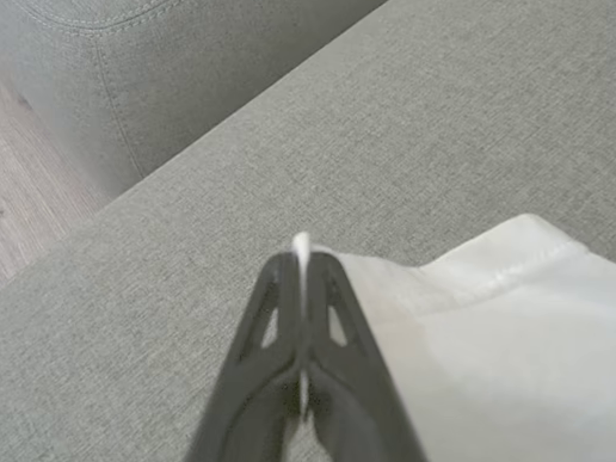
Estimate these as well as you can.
Q1. depth of the spot at (615, 143)
A1. 8.8 inches

Q2. Give the depth of the spot at (338, 136) relative to the camera.
A2. 10.3 inches

Q3. distance from camera to the spot at (61, 203)?
A3. 29.2 inches

